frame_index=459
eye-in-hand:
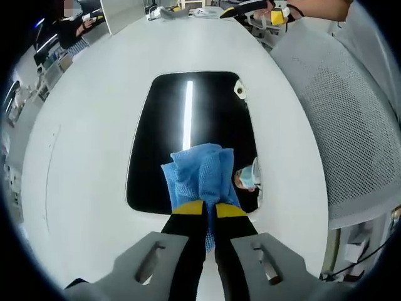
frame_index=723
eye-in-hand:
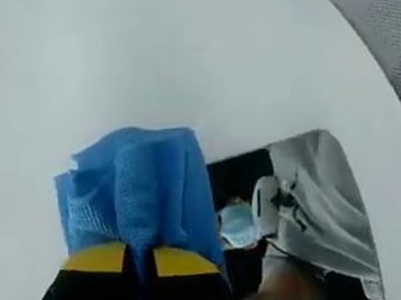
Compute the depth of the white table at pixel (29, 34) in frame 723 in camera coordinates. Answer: 17.2 centimetres.
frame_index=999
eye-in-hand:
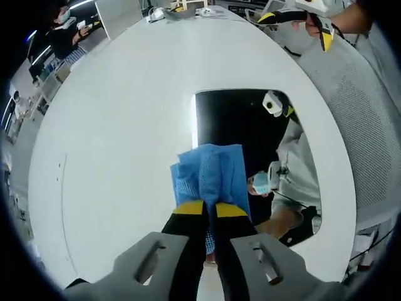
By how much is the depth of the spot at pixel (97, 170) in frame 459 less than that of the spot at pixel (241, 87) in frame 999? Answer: 4.8 centimetres.
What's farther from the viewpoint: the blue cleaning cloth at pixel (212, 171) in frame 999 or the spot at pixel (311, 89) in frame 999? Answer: The spot at pixel (311, 89) in frame 999.
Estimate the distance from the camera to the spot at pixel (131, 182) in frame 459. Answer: 14.2 centimetres.
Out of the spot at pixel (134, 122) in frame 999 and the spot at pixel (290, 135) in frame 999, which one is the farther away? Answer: The spot at pixel (134, 122) in frame 999.
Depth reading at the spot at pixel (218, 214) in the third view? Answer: 8.9 centimetres.
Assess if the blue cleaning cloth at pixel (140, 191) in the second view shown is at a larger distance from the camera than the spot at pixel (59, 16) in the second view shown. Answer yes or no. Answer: No.
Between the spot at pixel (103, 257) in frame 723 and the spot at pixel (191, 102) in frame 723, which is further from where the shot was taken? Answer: The spot at pixel (191, 102) in frame 723.
